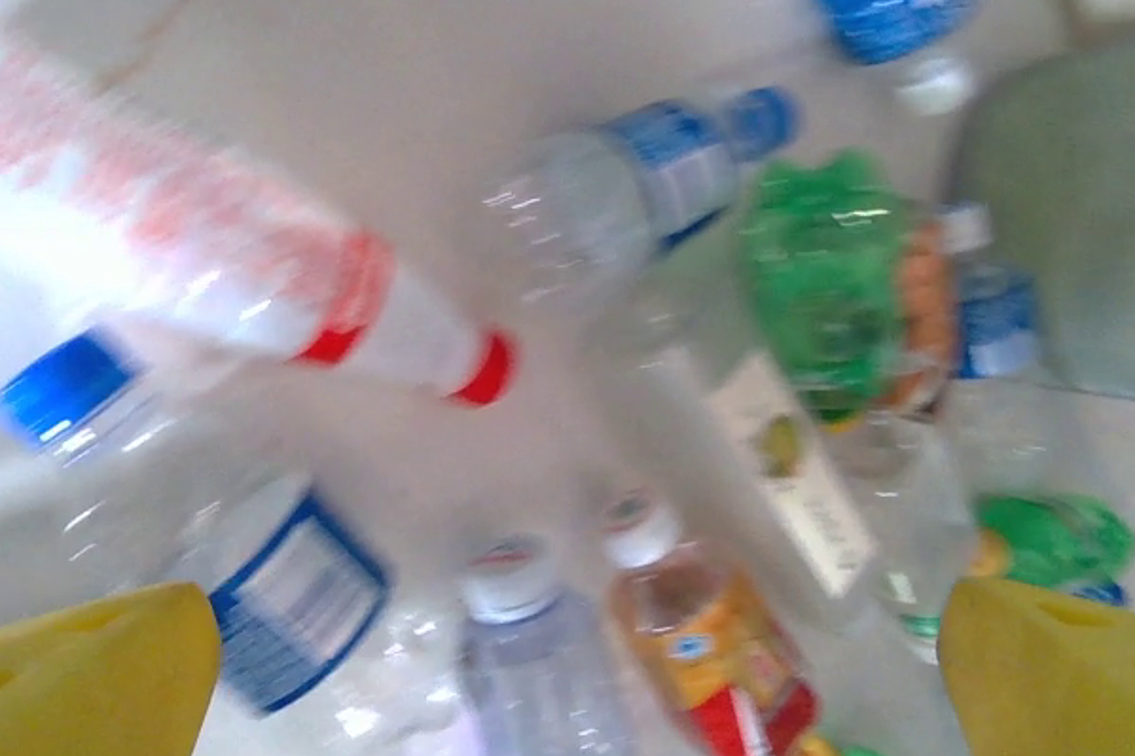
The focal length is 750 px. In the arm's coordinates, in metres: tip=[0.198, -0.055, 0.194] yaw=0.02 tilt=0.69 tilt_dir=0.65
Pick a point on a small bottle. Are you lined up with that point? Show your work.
Small bottle: at (537, 677)
Going straight down, the gripper lands at: (265, 417)
Gap right in the image ≈ 0.077 m
Gap up in the image ≈ -0.094 m
Image right, in the arm's axes = (cos(yaw), sin(yaw)) = (cos(0.02), sin(0.02)) = (1.000, 0.020)
Image up, in the arm's axes = (-sin(yaw), cos(yaw)) = (-0.020, 1.000)
Move = gap right × image right + gap up × image up = 0.077 × (1.000, 0.020) + (-0.094) × (-0.020, 1.000) = (0.079, -0.092) m
New position = tip + move = (0.198, -0.055) + (0.079, -0.092) = (0.277, -0.147) m
Length of the move = √(0.079² + (-0.092)²) = 0.121 m
Lined up (within 0.02 m)? 0.121 ≥ 0.02, so no
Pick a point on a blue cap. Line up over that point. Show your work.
Blue cap: at (44, 402)
Going straight down, the gripper lands at: (265, 417)
Gap right in the image ≈ -0.060 m
Gap up in the image ≈ 0.015 m
Image right, in the arm's axes = (cos(yaw), sin(yaw)) = (cos(0.02), sin(0.02)) = (1.000, 0.020)
Image up, in the arm's axes = (-sin(yaw), cos(yaw)) = (-0.020, 1.000)
Move = gap right × image right + gap up × image up = -0.060 × (1.000, 0.020) + 0.015 × (-0.020, 1.000) = (-0.060, 0.014) m
New position = tip + move = (0.198, -0.055) + (-0.060, 0.014) = (0.138, -0.041) m
Length of the move = √((-0.060)² + 0.014²) = 0.062 m
Lined up to begin with (within 0.02 m)? 0.062 ≥ 0.02, so no
